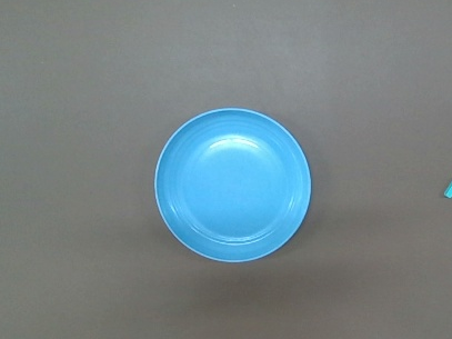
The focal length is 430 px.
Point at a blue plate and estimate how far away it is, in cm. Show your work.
Location: (232, 185)
Edge pixels: (177, 130), (288, 240)
Size in pixels = sqrt((288 - 177)^2 + (240 - 130)^2) = 156 px
True size: about 19.9 cm
Depth = focal length * true size / size in pixels = 430 * 19.9 / 156 = 54.9 cm
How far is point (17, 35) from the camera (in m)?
0.52
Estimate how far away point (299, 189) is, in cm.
56.2
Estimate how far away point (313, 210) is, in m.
0.58
